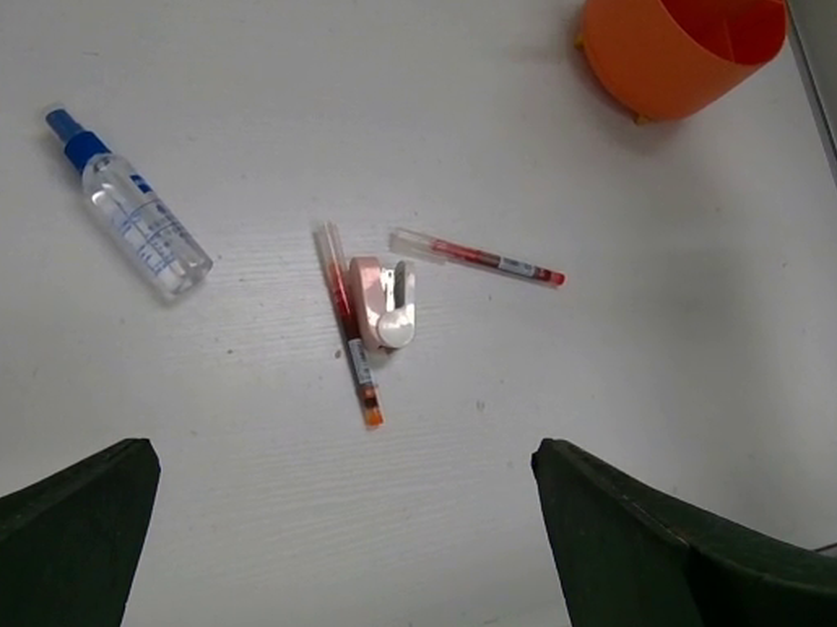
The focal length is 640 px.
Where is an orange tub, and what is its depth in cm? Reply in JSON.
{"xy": [670, 47], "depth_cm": 47.8}
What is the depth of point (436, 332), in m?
0.445
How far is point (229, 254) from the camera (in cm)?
40.7
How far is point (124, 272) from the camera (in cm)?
38.1
